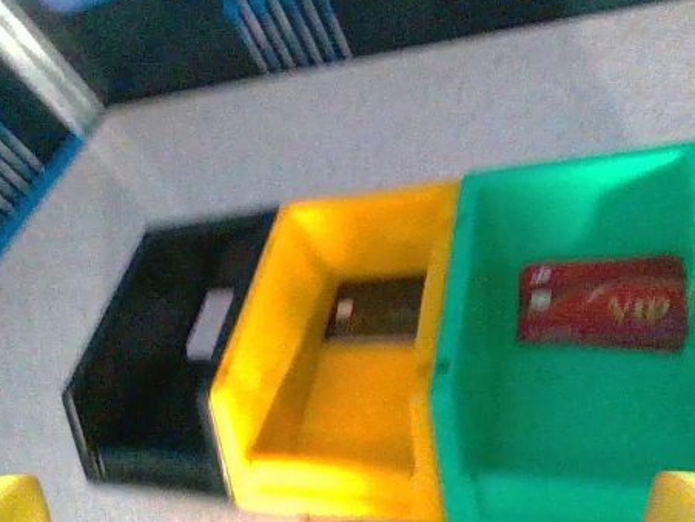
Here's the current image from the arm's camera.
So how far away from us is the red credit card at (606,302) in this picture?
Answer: about 33.6 centimeters
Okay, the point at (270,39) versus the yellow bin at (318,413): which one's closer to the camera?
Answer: the yellow bin at (318,413)
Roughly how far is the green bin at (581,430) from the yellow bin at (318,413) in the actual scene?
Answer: about 15.2 centimeters
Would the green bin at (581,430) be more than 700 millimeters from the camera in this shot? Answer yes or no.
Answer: no
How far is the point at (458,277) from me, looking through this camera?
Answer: about 29.7 centimeters
